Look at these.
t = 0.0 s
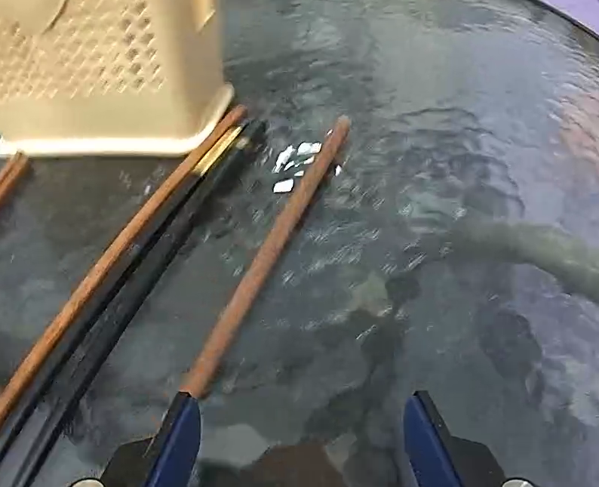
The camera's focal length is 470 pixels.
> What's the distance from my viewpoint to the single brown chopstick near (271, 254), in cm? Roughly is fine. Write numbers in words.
Seventeen centimetres
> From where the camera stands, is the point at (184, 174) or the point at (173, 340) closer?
The point at (173, 340)
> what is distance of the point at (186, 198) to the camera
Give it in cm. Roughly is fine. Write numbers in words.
Nineteen centimetres
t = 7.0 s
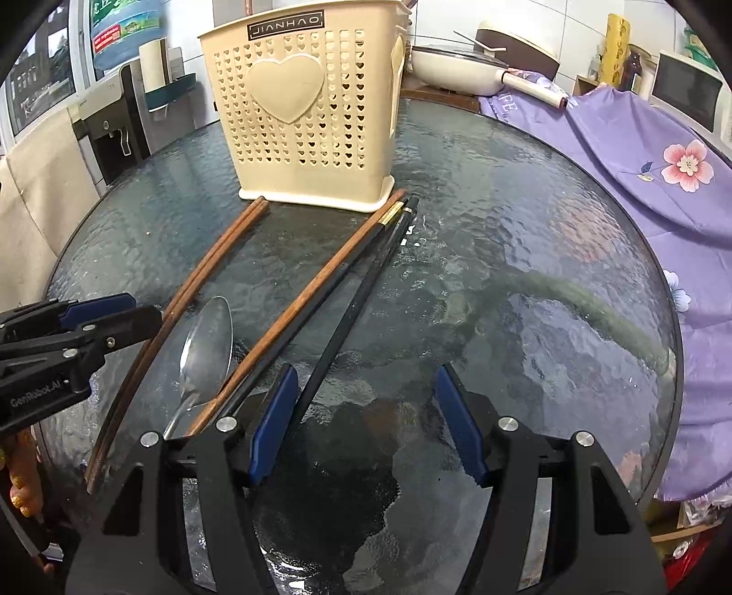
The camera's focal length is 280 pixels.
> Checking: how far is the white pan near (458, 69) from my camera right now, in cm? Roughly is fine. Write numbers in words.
Fifty-one centimetres
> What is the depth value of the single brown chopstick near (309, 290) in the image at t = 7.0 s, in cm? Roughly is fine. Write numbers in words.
Fifteen centimetres
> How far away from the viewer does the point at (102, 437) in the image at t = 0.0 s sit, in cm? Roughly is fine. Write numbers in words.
Twelve centimetres
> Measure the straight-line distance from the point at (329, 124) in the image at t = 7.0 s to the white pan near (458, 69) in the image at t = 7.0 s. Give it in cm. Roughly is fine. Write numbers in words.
Sixty-three centimetres
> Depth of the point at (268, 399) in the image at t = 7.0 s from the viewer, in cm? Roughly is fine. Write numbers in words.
Nine centimetres
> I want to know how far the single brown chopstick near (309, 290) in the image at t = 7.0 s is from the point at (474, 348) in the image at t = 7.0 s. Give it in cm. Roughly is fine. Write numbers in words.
Nine centimetres
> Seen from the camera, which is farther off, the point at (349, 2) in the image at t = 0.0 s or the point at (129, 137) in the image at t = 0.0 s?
The point at (349, 2) in the image at t = 0.0 s
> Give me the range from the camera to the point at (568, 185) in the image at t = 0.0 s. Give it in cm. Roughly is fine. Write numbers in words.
Twenty centimetres
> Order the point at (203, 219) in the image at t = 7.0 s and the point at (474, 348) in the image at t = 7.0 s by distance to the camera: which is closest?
The point at (474, 348) in the image at t = 7.0 s
